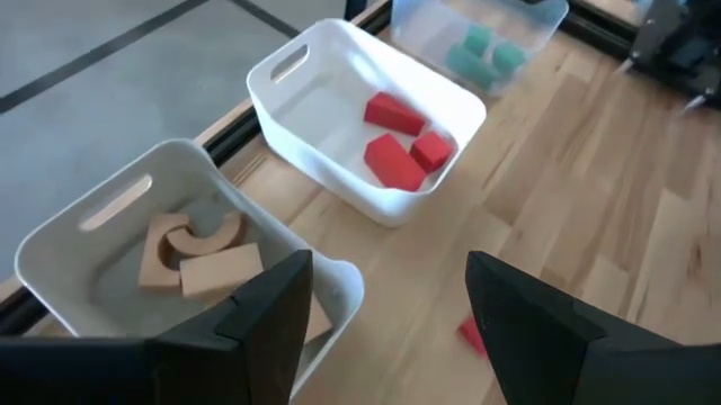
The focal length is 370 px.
Scanning upward from the bottom edge of the image, which of the red brick at <391, 163> or the green block at <509, 55> do you hit last?
A: the green block B: the red brick
Answer: A
A gripper sweeps horizontally across the image from the right edge to the left edge. Which does it pass first, the plain wood block at <216, 271> or the red brick at <391, 163>?
A: the plain wood block B: the red brick
Answer: B
In a camera frame with z pointing forward, is the z-offset from the green block at <509, 55> to the plain wood block at <216, 271> negative or positive?
A: positive B: negative
Answer: B
Would it be a mistake to describe the red brick at <391, 163> as being to the right of the plain wood block at <216, 271> in this photo?
A: yes B: no
Answer: B
If we cropped this photo down to only its right half, would the green block at <509, 55> still be in it?
A: yes B: no
Answer: A
Suppose a person claims the plain wood block at <216, 271> is farther from the lens than the green block at <509, 55>. Is that person wrong or right?
A: wrong B: right
Answer: A
